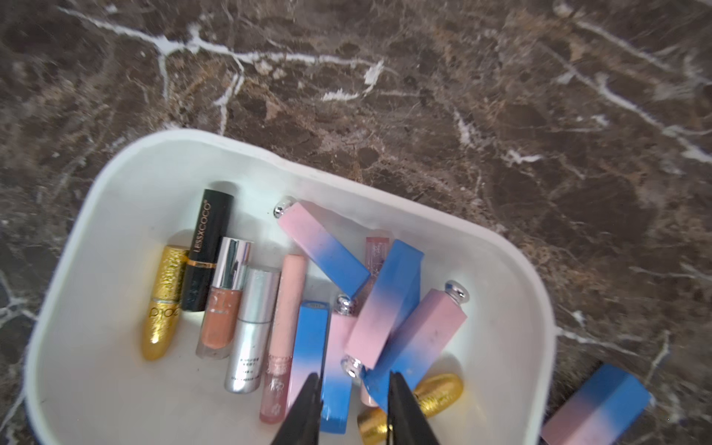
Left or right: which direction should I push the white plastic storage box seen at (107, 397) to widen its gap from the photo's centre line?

left

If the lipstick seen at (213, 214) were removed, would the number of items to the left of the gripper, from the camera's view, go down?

yes

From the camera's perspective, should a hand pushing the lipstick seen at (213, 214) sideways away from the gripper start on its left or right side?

right

